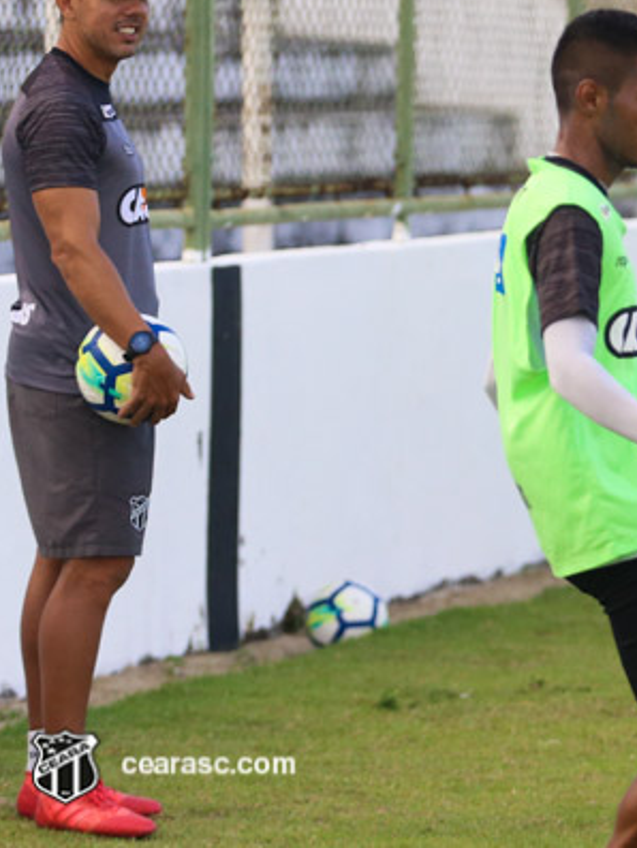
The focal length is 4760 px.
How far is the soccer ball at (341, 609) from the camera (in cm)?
1750.0
